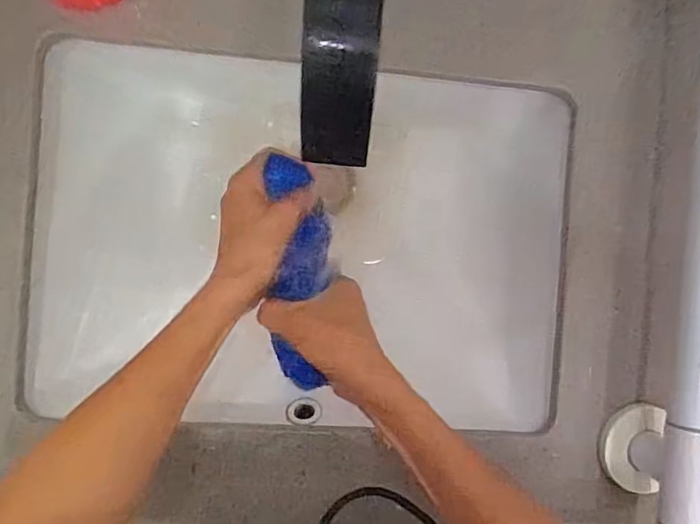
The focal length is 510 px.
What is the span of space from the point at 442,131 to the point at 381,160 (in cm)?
7.0

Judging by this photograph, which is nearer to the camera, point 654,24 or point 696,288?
point 696,288

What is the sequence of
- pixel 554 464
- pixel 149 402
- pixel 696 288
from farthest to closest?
pixel 554 464 → pixel 696 288 → pixel 149 402

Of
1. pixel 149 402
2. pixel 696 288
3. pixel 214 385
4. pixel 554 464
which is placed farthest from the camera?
pixel 214 385

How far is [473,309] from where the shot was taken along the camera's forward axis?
50.9cm

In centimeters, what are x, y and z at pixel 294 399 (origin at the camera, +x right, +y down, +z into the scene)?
(-5.1, 12.9, 48.2)

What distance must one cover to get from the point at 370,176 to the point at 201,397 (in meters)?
0.273

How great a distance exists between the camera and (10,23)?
422 mm

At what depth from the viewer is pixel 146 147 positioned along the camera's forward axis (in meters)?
0.524

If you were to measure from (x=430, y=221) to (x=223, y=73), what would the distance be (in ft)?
0.866

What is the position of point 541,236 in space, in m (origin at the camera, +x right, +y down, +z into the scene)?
(0.184, -0.025, 0.475)

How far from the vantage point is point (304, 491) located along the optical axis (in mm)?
416

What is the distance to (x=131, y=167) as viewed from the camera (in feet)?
1.696

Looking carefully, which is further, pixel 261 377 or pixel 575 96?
pixel 261 377

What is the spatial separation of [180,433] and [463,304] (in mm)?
286

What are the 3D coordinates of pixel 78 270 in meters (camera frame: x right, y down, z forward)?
(-0.241, 0.008, 0.479)

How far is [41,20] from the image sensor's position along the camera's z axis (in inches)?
16.53

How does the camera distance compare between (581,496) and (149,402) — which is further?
(581,496)

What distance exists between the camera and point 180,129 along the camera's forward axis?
540 millimetres

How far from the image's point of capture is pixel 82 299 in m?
0.479

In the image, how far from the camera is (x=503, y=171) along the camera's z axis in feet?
1.604

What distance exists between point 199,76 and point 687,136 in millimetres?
461

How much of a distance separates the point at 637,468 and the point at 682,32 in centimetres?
37.8
